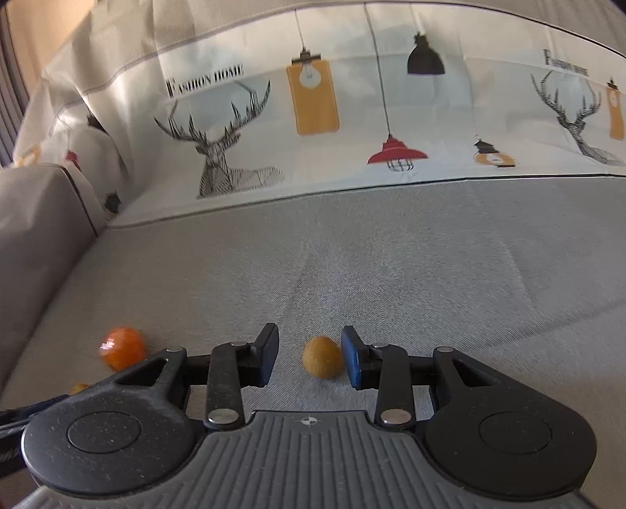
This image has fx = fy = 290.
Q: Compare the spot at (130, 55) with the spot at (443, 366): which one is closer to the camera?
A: the spot at (443, 366)
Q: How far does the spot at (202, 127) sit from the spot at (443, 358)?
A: ~44.7 cm
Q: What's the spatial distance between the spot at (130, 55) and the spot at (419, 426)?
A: ~54.9 cm
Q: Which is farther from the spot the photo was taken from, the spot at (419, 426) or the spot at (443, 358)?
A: the spot at (443, 358)
